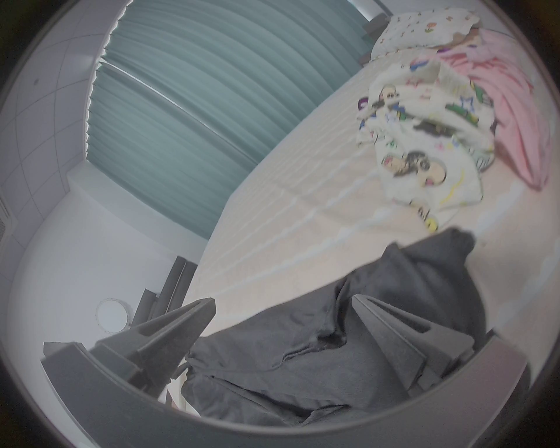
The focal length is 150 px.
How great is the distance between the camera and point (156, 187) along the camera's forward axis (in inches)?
66.77

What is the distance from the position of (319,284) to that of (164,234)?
8.232 feet

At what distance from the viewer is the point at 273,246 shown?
0.316 meters

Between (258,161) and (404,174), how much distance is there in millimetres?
1557

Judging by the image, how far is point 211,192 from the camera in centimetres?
181.9

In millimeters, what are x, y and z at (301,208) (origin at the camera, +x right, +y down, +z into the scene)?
(44, -33, 313)

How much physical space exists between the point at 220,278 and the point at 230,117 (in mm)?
1418

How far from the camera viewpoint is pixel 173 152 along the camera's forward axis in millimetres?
1400

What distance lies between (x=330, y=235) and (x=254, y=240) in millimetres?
247

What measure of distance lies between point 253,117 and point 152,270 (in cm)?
224.9

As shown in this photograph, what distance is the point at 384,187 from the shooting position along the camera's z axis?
0.163 meters

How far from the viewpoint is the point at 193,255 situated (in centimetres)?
217.9

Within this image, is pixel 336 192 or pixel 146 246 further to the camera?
pixel 146 246

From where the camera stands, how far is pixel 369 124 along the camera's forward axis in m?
0.213

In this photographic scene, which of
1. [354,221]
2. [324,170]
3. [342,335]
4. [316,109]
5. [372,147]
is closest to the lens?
[342,335]

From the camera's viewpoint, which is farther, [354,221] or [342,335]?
[354,221]

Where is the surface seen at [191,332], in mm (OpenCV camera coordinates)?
(-45, 56, 60)

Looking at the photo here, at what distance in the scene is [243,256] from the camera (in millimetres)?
412

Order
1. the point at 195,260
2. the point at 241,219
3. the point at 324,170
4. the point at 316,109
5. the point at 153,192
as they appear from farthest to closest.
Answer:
1. the point at 195,260
2. the point at 153,192
3. the point at 316,109
4. the point at 241,219
5. the point at 324,170

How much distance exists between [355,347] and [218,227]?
1.033 meters

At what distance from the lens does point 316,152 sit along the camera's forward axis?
1.353ft

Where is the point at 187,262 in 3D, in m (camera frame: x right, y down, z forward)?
(-1.372, 0.567, 1.993)

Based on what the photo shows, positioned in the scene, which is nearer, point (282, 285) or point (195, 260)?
point (282, 285)
